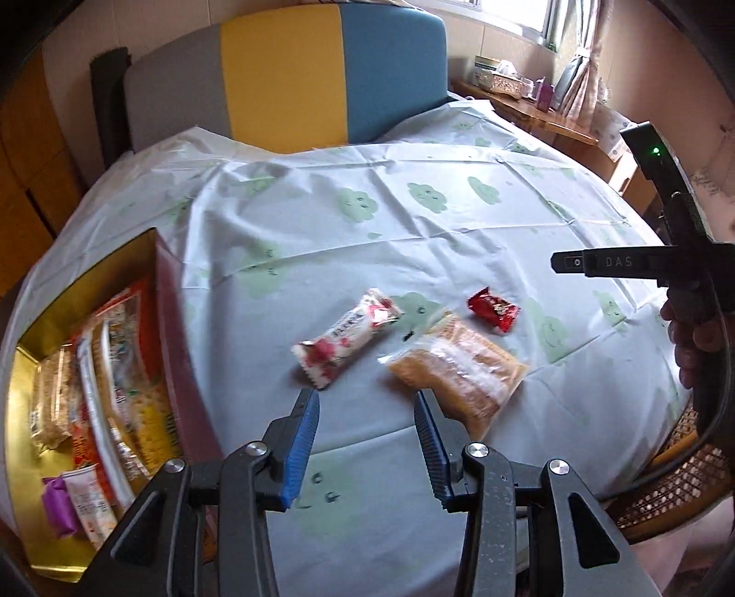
Q: what depth is the small red candy packet at
Report lengths in cm. Format: JSON
A: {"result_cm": 21.3}
Q: Of pixel (x=145, y=242) and pixel (x=391, y=448), which is a longer way from the camera? Format: JSON
A: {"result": "pixel (x=145, y=242)"}
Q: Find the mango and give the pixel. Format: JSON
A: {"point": null}
